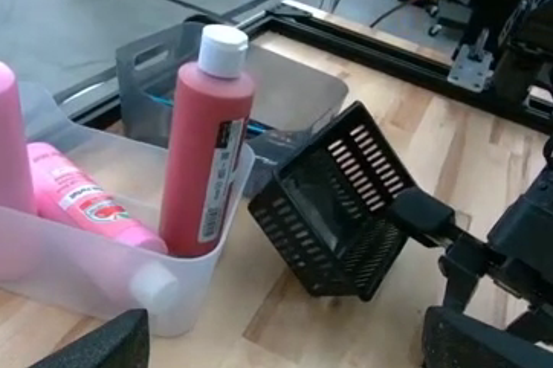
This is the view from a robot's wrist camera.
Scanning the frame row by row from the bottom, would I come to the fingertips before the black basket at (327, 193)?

Yep.

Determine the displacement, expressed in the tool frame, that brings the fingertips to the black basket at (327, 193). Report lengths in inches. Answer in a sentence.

Move 2.2 inches right, 1.6 inches down and 11.1 inches forward.

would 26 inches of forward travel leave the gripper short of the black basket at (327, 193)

Nope

